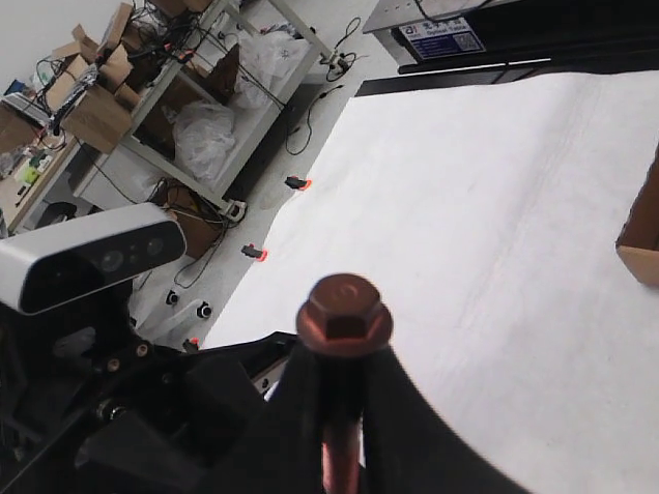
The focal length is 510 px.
Q1. What's the depth to point (244, 166) in inches? Leave out the unit.
A1. 107.0

Q2. Depth ordering question: point (632, 379) in front of point (549, 88) relative to the camera? Write 1 for yes and 0 for no.
A2. 1

Q3. How far apart, point to point, are point (233, 71) and point (50, 181) in inches? Leave out the unit.
A3. 41.2

Q4. Please determine how far apart point (244, 166) and point (339, 250) are. Report lengths in inches. Leave out the unit.
A4. 86.3

Q5. How far does the camera sit from point (339, 250) in inches? Leave out the unit.
A5. 24.6

Q6. Distance, point (13, 360) to point (549, 88) in inches? Leave out the unit.
A6. 20.4

Q7. Say the depth of point (233, 71). Report lengths in inches. Leave out the unit.
A7. 103.5

